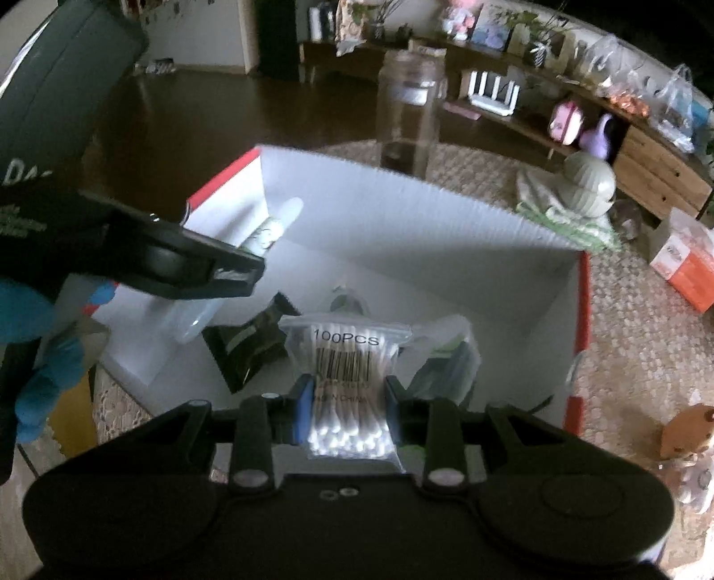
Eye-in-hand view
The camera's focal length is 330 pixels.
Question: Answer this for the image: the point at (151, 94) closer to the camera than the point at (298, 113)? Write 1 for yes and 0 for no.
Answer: 0

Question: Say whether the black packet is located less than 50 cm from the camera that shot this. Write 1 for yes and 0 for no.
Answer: 1

